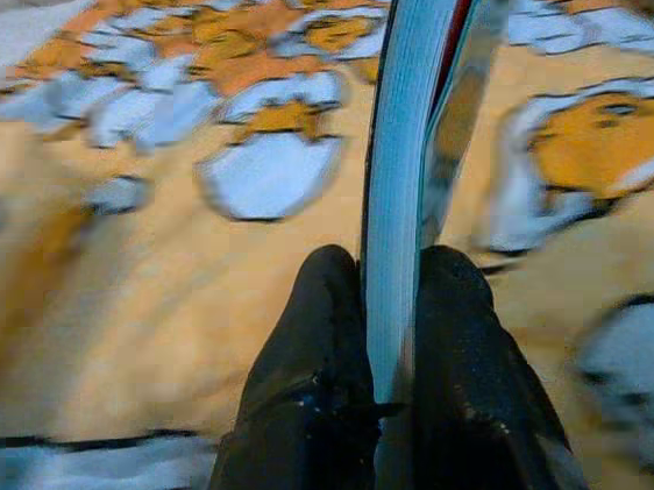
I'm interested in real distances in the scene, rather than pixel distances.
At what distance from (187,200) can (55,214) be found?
104 mm

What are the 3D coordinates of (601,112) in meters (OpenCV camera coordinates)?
(0.232, -0.112, 0.391)

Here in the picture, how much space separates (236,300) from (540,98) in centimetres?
32.4

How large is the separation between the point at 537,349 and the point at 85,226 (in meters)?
0.353

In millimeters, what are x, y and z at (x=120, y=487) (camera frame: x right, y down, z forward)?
(-119, 139, 281)

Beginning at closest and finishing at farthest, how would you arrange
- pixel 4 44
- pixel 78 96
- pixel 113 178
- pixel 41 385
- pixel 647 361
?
pixel 647 361
pixel 41 385
pixel 113 178
pixel 78 96
pixel 4 44

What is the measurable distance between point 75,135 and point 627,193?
0.555 meters

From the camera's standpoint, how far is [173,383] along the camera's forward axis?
28.4cm

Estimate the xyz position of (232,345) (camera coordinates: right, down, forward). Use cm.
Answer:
(-5.8, 6.1, 29.4)

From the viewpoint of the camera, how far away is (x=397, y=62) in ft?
0.223

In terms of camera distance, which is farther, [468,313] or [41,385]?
[41,385]

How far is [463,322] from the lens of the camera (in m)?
0.065

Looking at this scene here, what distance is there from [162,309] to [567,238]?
0.893ft

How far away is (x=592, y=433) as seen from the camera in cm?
25.2

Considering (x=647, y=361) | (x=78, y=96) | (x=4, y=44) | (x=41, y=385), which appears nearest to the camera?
(x=647, y=361)

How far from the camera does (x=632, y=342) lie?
0.258m

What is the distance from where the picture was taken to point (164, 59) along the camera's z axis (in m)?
0.677

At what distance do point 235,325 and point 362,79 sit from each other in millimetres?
318

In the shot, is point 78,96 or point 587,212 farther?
point 78,96

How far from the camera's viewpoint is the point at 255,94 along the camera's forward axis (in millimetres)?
531

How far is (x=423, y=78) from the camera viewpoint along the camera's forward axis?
6.8cm

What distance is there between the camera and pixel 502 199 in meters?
0.340

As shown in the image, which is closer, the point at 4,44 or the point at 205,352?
the point at 205,352
